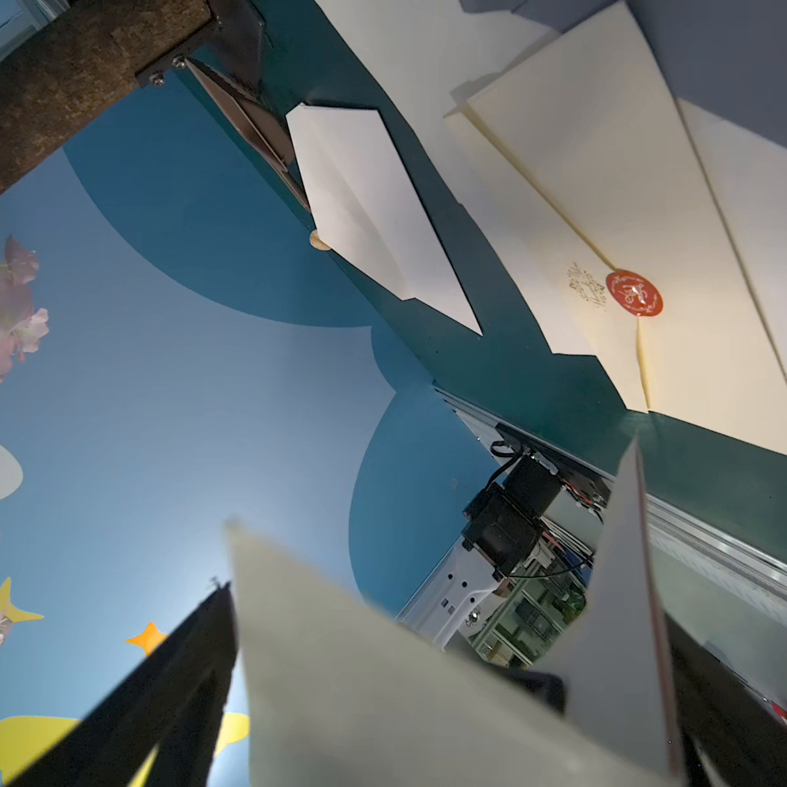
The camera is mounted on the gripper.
<question>After spinning the image a half circle, would the red seal at (634,292) lie right or left of centre?</question>
<answer>Left</answer>
<question>Should someone who says the envelope at (670,223) appears left of the gripper in the wrist camera view be corrected?</question>
<answer>Yes</answer>
